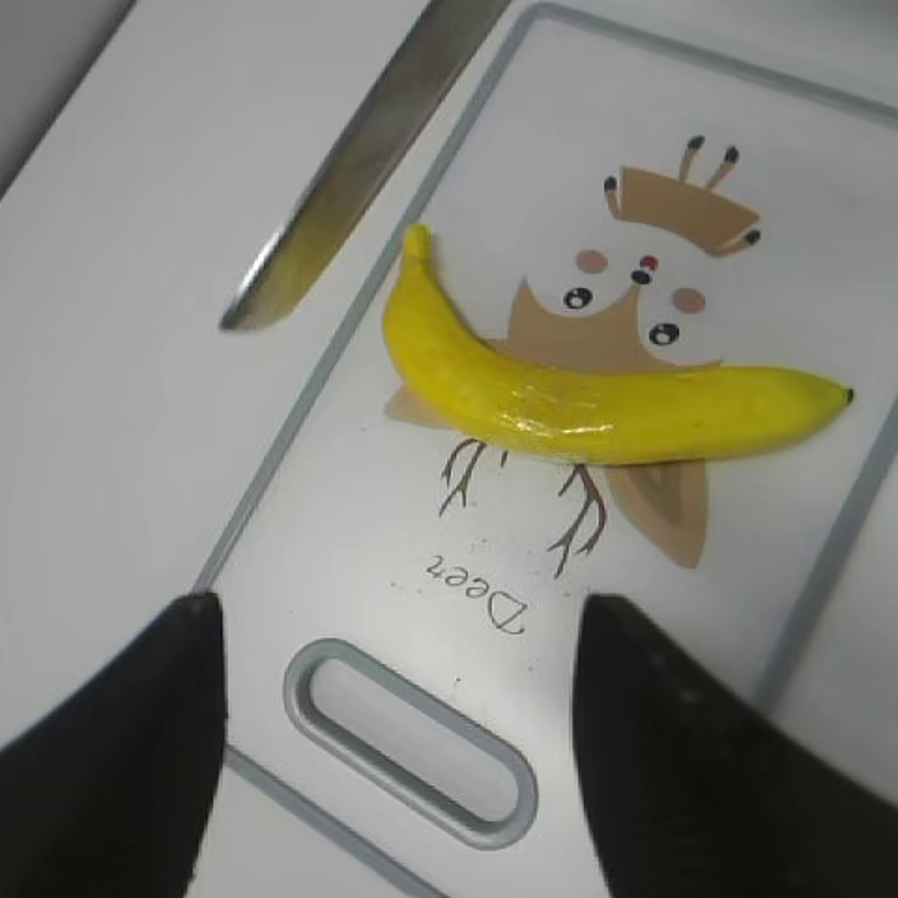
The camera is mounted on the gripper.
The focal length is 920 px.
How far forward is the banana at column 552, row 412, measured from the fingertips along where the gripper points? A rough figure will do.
About 0.23m.
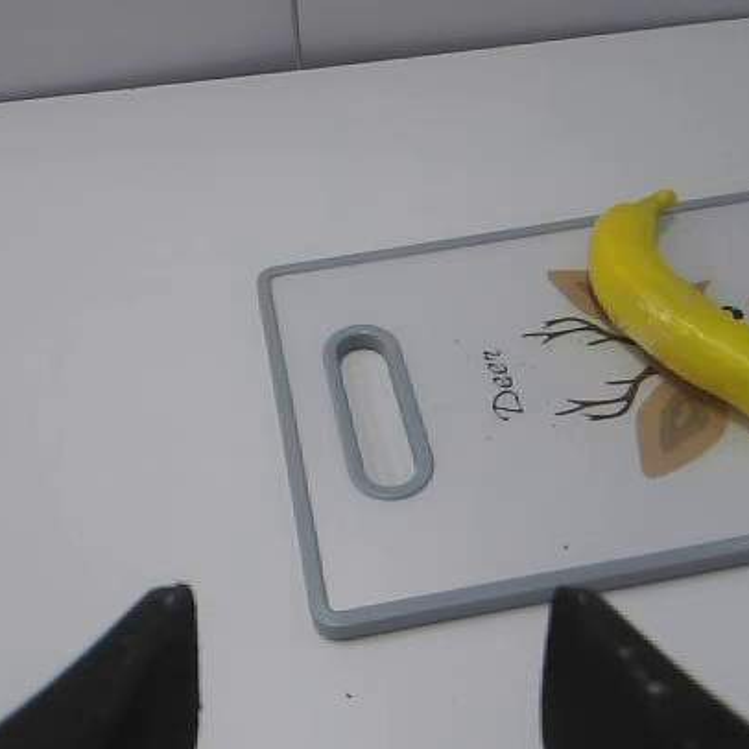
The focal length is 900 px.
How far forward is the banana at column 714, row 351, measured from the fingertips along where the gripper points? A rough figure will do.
About 0.30m.
